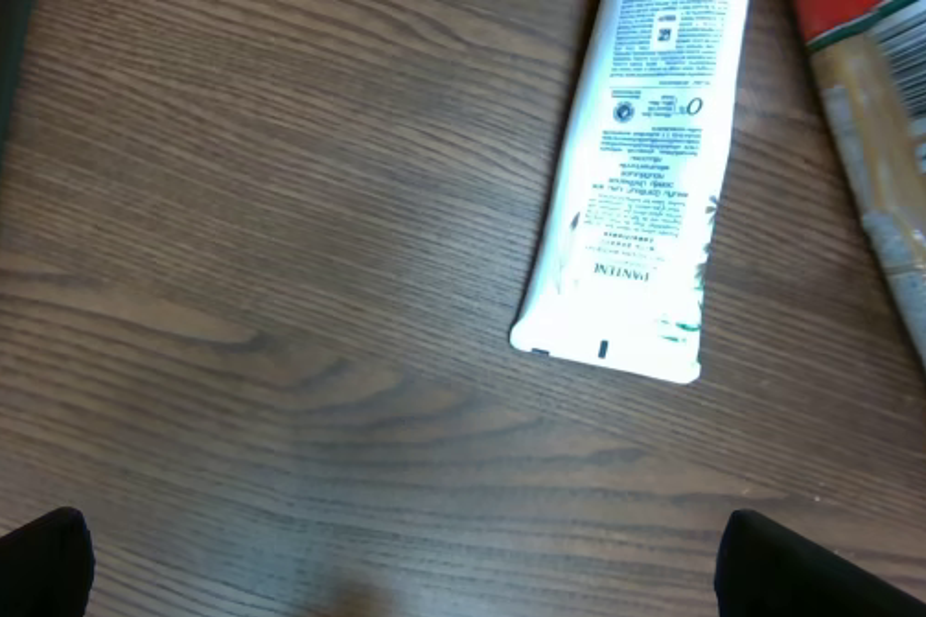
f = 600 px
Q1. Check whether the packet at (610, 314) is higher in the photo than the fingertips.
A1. Yes.

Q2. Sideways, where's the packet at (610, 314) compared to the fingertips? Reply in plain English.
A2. I need to move sideways to line up with the packet at (610, 314), and the move is 9 cm right.

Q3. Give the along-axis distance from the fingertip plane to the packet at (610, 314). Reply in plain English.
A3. Moving straight along its axis, the tool tip reaches the level of the packet at (610, 314) after 15 cm.

